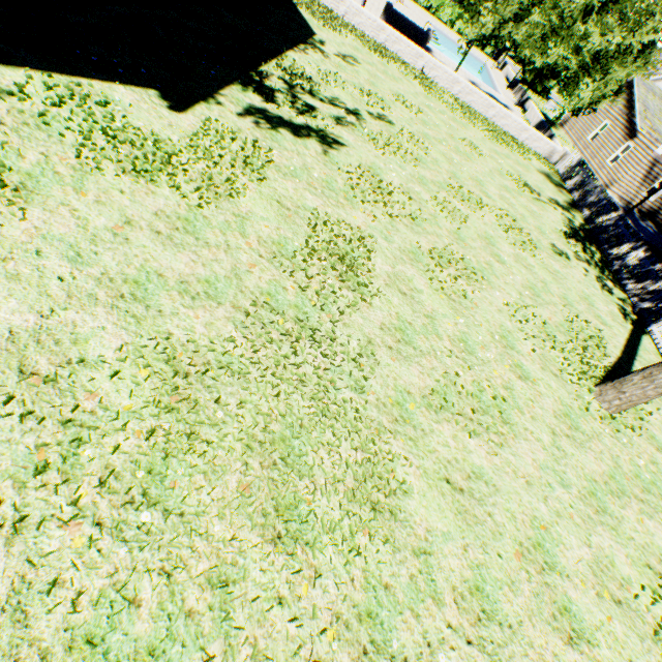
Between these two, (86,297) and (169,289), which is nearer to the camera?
(86,297)

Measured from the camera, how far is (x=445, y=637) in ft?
11.6

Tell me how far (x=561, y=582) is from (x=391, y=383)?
11.4 ft

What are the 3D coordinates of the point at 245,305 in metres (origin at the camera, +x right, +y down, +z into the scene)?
(-1.24, -0.37, 4.81)

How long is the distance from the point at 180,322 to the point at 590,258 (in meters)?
15.6

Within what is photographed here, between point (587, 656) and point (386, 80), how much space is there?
18774mm

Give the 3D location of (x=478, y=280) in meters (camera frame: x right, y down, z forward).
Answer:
(3.67, -1.25, 8.25)

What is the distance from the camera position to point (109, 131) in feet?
18.3

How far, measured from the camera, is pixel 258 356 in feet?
14.6

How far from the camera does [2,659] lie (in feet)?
7.52

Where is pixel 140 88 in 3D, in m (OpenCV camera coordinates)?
(-3.82, -4.85, 6.62)

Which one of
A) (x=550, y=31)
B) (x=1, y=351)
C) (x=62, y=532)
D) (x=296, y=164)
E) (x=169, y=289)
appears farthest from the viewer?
(x=550, y=31)

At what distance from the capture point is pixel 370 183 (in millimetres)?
8523

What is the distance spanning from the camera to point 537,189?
1570cm

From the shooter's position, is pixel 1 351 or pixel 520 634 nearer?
pixel 1 351

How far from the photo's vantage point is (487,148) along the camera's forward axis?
16.0m

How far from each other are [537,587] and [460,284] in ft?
18.4

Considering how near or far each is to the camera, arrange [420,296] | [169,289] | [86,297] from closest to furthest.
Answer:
1. [86,297]
2. [169,289]
3. [420,296]

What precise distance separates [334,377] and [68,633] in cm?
340

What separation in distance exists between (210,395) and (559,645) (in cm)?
520

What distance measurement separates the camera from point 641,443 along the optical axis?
7352 mm

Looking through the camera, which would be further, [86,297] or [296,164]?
[296,164]

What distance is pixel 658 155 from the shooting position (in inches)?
845
